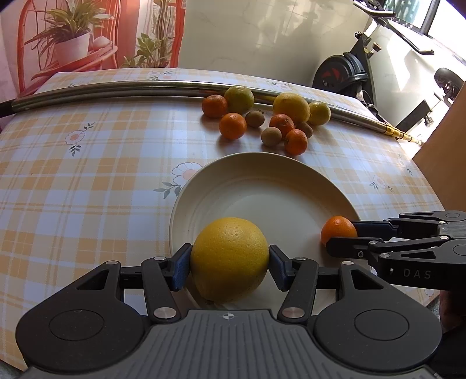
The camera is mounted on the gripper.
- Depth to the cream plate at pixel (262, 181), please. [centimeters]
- 24.0 cm
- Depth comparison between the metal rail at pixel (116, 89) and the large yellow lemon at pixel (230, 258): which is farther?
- The metal rail
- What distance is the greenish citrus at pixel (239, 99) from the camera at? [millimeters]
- 302 mm
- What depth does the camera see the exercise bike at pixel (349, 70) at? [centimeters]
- 95.9 cm
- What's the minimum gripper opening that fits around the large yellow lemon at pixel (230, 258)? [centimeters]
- 4.7 cm
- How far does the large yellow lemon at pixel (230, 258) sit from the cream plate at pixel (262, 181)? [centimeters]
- 14.0 cm
